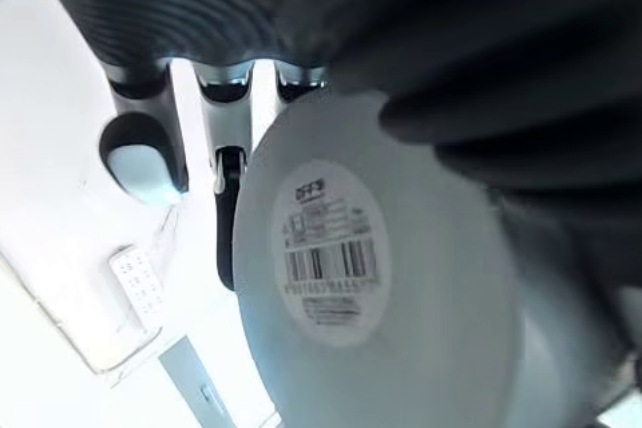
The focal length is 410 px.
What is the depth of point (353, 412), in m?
0.09
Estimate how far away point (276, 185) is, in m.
0.11
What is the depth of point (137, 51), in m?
0.10
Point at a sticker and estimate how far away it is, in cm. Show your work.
Position in the image: (329, 233)
Endpoints: (318, 161), (344, 345)
Span in pixels = √((344 − 318)² + (345 − 161)²) = 186 px
Actual span ≈ 4.3 cm
Depth = focal length × actual span / span in pixels = 410 × 4.3 / 186 = 9.5 cm
